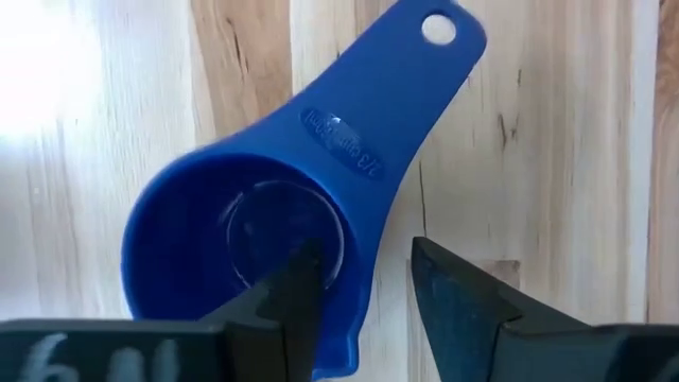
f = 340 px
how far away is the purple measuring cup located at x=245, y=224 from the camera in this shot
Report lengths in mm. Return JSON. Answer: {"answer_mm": 139}
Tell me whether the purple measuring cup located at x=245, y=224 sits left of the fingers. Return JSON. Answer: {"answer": true}
